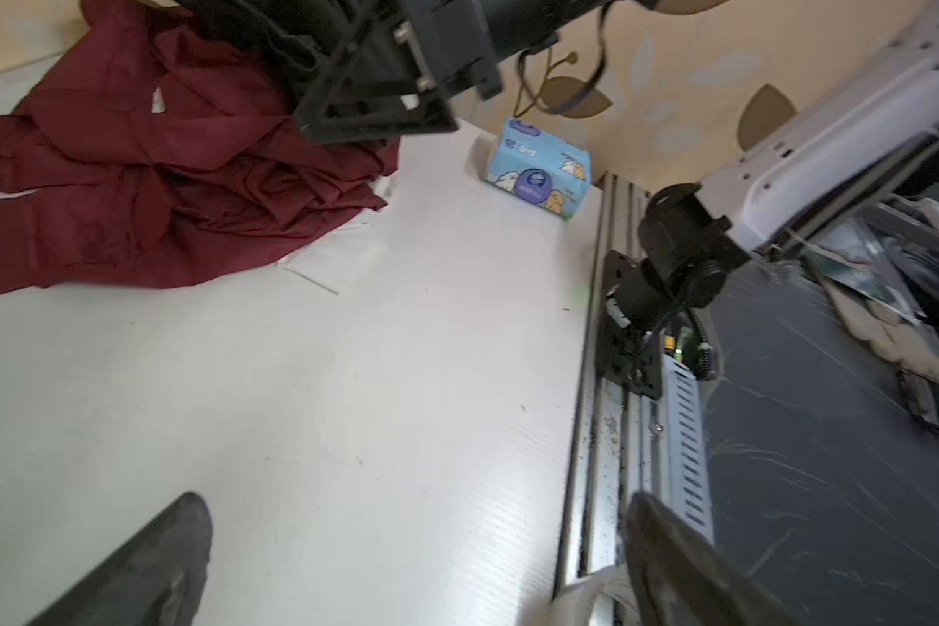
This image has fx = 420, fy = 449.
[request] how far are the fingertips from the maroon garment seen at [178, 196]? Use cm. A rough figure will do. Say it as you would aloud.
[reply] Thirty-seven centimetres
